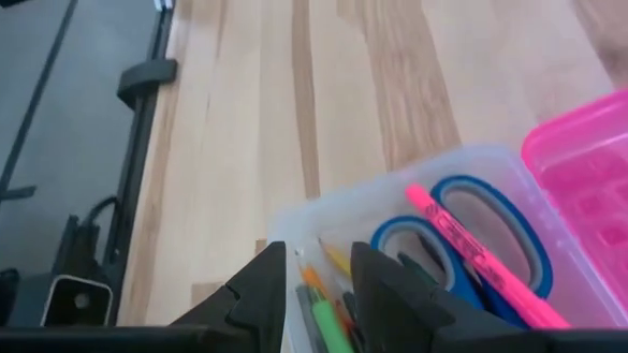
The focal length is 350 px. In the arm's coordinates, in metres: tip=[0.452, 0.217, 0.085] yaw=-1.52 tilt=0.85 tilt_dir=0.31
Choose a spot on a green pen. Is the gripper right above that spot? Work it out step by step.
Green pen: pixel (330, 333)
Where the gripper would land: (352, 304)
Error right in the image ≈ -0.012 m
Error up in the image ≈ -0.016 m
Image right, in the arm's axes = (cos(yaw), sin(yaw)) = (cos(-1.52), sin(-1.52)) = (0.051, -0.999)
Image up, in the arm's axes = (-sin(yaw), cos(yaw)) = (0.999, 0.051)
Move = error right * image right + error up * image up = -0.012 * (0.051, -0.999) + (-0.016) * (0.999, 0.051) = (-0.017, 0.011) m
Target = tip + move = (0.452, 0.217) + (-0.017, 0.011) = (0.435, 0.228) m
Length of the move = sqrt((-0.017)^2 + 0.011^2) = 0.02025 m
Lined up (within 0.02 m)? 0.02025 >= 0.02, so no
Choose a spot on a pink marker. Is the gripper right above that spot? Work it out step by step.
Pink marker: pixel (473, 258)
Where the gripper would land: (352, 304)
Error right in the image ≈ 0.060 m
Error up in the image ≈ 0.014 m
Image right, in the arm's axes = (cos(yaw), sin(yaw)) = (cos(-1.52), sin(-1.52)) = (0.051, -0.999)
Image up, in the arm's axes = (-sin(yaw), cos(yaw)) = (0.999, 0.051)
Move = error right * image right + error up * image up = 0.060 * (0.051, -0.999) + 0.014 * (0.999, 0.051) = (0.017, -0.059) m
Target = tip + move = (0.452, 0.217) + (0.017, -0.059) = (0.469, 0.158) m
Length of the move = sqrt(0.017^2 + (-0.059)^2) = 0.061 m
Lined up (within 0.02 m)? 0.061 >= 0.02, so no
